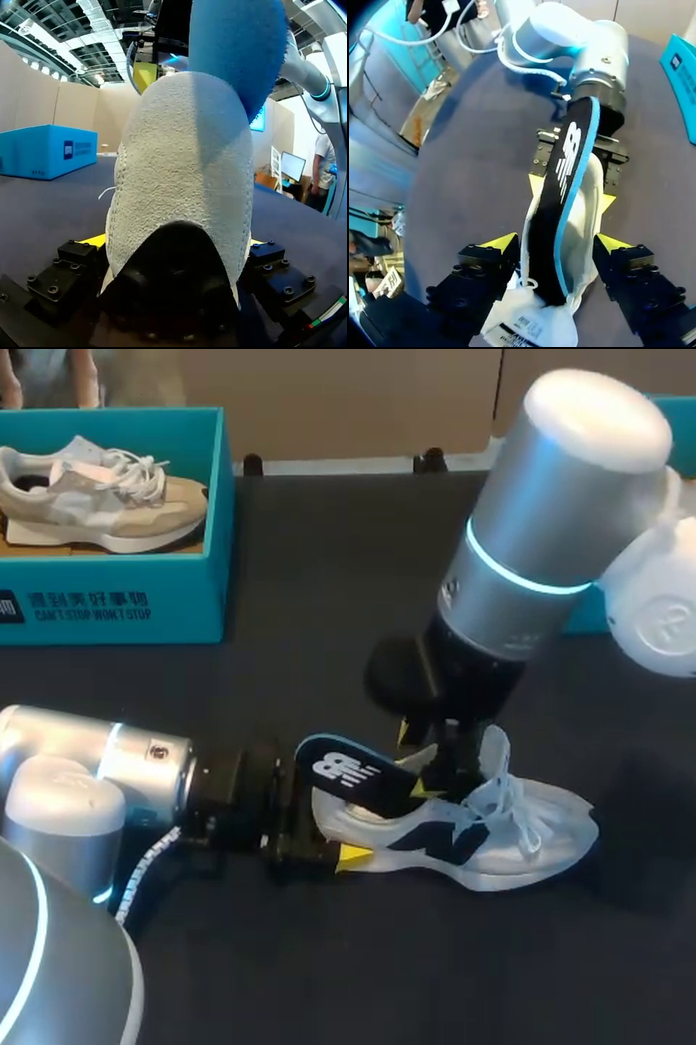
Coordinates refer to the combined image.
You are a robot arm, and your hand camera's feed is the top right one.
Input: Find which of the insole seen at x=561, y=173 and pixel x=448, y=271 lies farther from the camera.
Output: Pixel x=448, y=271.
Input: What is the Euclidean distance between pixel x=474, y=230 and the insole seen at x=561, y=173? Roughly is fine.
Output: 8 in.
Input: How much further away from here is pixel x=428, y=138 than pixel x=502, y=221? Roughly is fine.
Output: 4 in.
Input: Now determine: pixel x=435, y=96 or pixel x=623, y=168, which is farther from the camera?
Output: Pixel x=435, y=96.
Input: Pixel x=446, y=160 — depth? Roughly is fine.
Output: 12 in.
